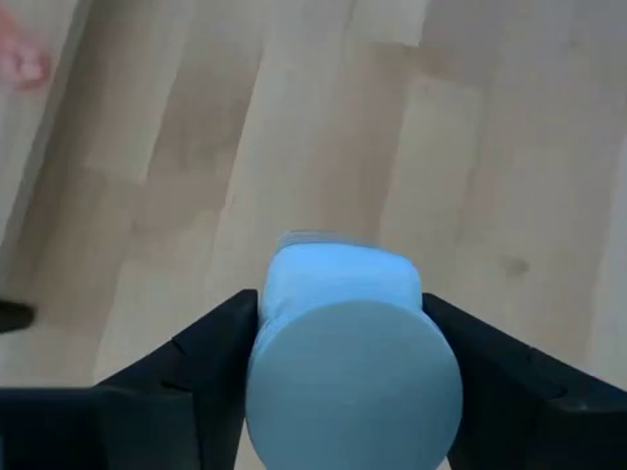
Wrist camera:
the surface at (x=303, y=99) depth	25.9 cm
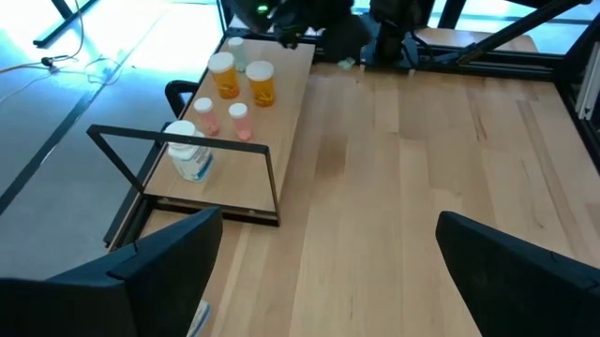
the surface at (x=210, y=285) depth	40.5 cm
